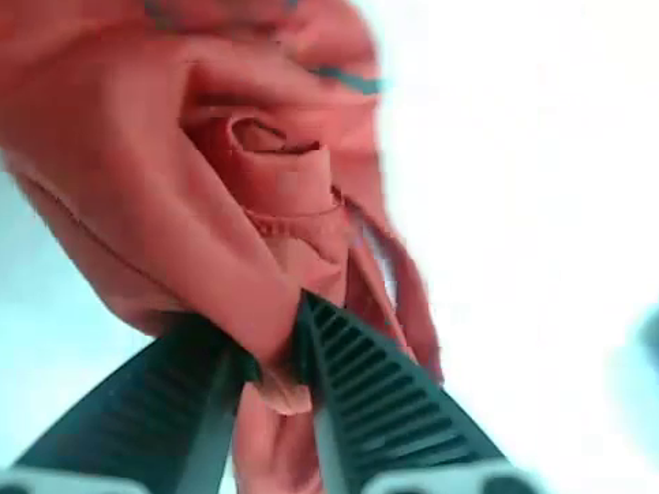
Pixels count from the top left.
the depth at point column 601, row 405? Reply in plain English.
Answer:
About 26.4 centimetres.
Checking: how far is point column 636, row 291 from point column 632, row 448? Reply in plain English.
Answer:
My estimate is 6.4 centimetres.
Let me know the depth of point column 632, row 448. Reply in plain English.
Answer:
26.8 centimetres from the camera.
